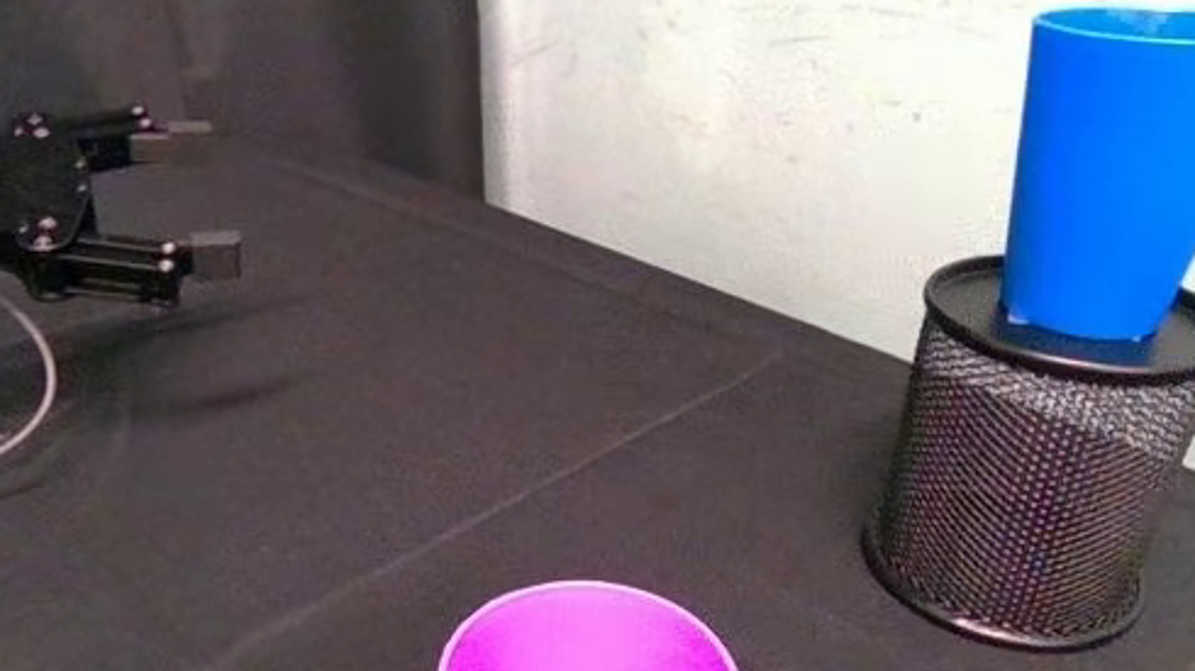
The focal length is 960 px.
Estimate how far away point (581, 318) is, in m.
0.52
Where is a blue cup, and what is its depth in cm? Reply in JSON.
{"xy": [1145, 106], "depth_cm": 22.9}
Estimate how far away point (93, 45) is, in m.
0.77
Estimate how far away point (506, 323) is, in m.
0.51
